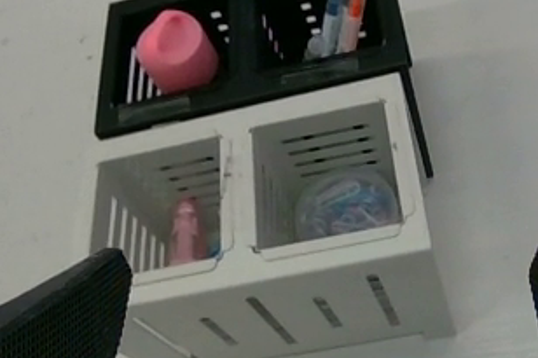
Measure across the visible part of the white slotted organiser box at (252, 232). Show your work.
Real size ≈ 15.0 cm
Edges: (228, 112), (278, 355)
Apparent size = √((278 − 228)² + (355 − 112)²) = 248 px
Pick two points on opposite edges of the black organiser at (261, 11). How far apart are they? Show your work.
Real size ≈ 18.8 cm
Edges: (96, 114), (409, 55)
Apparent size = √((409 − 96)² + (114 − 55)²) = 319 px
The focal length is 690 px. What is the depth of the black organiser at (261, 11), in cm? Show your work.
Distance from the camera = focal length × real size / apparent size = 690 × 18.8 / 319 = 40.7 cm
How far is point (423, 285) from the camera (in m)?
0.35
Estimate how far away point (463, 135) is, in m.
0.49
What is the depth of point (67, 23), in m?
0.66
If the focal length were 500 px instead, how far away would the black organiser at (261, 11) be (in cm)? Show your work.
Distance from the camera = focal length × real size / apparent size = 500 × 18.8 / 319 = 29.5 cm
